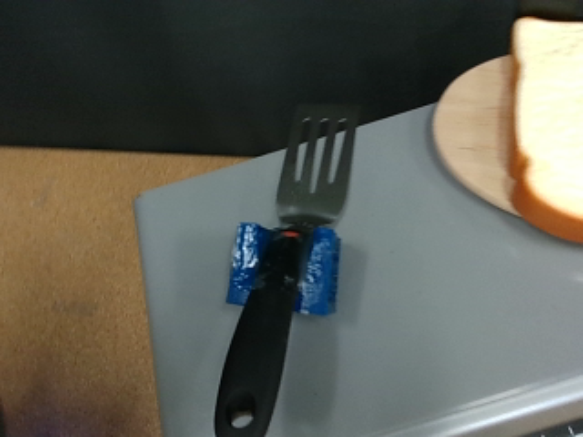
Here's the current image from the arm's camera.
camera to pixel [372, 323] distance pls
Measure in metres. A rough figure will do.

About 0.29 metres.

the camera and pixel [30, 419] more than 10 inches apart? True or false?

True.

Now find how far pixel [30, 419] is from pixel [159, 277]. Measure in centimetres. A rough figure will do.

About 33 centimetres.

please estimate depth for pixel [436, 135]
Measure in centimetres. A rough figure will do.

About 32 centimetres.

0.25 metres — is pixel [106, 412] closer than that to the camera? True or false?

False.

